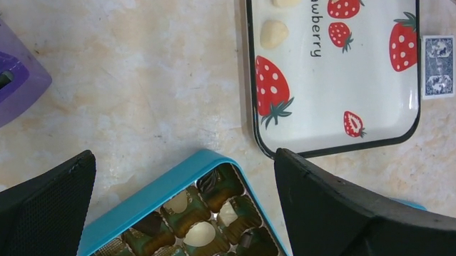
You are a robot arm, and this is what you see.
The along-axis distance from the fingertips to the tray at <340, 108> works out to 0.191 m.
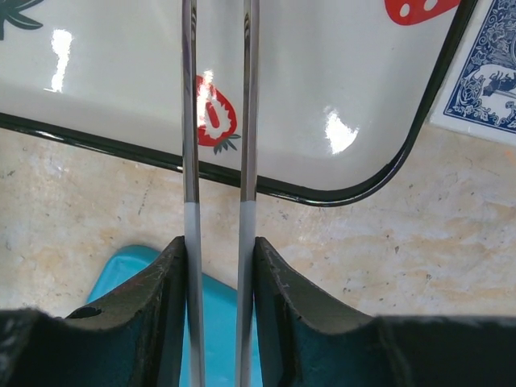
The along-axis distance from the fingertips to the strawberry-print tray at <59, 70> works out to 0.097 m.
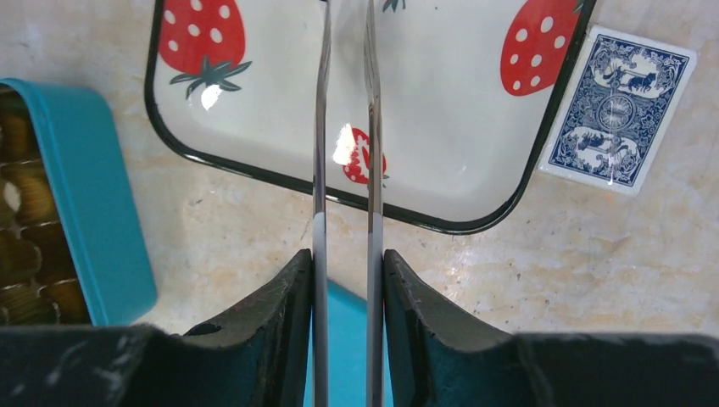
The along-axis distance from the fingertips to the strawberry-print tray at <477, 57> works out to 0.146 m.
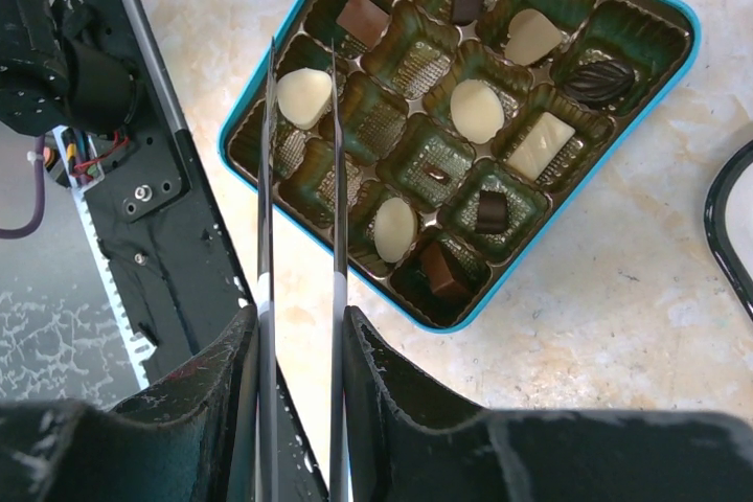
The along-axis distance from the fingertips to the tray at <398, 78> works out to 0.174 m.
